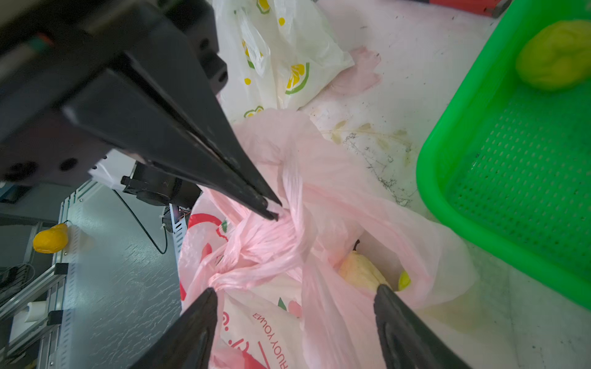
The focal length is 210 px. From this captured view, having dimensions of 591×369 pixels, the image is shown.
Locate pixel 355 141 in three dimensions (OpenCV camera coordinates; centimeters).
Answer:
(10.8, -6.4, 35.9)

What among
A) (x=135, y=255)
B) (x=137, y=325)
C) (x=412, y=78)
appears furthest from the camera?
(x=135, y=255)

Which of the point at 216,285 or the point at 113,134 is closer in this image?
the point at 113,134

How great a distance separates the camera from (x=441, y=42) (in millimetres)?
351

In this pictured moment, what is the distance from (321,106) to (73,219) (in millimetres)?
846

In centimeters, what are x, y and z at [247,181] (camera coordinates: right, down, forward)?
(-2.0, 0.0, 9.1)

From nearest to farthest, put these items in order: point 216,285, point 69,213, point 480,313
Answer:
point 216,285, point 480,313, point 69,213

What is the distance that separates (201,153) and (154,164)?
0.029 meters

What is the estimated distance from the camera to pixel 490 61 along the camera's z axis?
0.222m

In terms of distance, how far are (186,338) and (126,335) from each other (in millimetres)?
531

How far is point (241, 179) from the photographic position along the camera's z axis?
0.090 meters

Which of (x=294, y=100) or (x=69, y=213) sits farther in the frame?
(x=69, y=213)

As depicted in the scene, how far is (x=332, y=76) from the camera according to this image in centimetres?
39.0

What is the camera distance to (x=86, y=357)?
0.449m

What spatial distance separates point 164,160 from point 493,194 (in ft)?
1.148

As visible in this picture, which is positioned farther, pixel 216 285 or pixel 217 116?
pixel 216 285

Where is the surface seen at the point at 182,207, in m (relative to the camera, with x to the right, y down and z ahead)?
(-0.234, 0.054, 0.440)

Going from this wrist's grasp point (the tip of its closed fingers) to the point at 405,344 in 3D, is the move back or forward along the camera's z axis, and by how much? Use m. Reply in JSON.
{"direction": "back", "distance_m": 0.024}

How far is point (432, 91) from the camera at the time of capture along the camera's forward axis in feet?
1.089

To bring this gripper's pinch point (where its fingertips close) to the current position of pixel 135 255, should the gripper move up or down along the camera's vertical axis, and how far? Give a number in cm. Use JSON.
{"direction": "down", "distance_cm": 11.5}

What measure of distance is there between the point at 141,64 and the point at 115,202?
2.320 feet

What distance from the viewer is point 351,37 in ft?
1.430

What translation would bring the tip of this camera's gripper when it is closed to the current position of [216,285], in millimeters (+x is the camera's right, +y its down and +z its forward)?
(-46, 8, 28)

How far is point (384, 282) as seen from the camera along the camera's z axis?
0.246 m

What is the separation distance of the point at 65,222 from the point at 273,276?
94.0cm

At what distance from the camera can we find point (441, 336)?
0.232 meters

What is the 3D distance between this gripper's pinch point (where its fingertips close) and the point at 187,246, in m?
0.086
